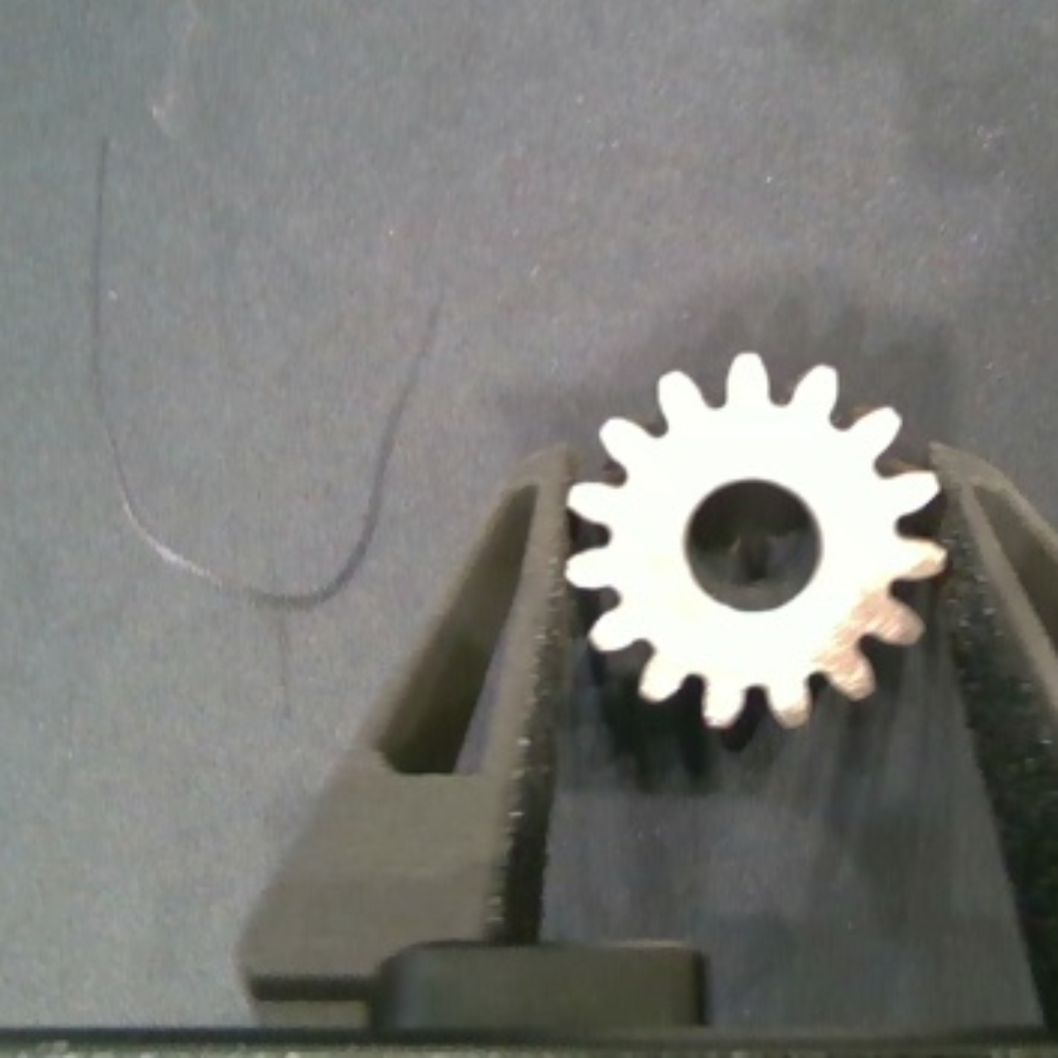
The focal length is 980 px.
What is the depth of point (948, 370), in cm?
12.7
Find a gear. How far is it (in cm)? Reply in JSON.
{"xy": [741, 448], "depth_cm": 9.9}
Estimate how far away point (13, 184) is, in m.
0.13
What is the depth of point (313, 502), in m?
0.14
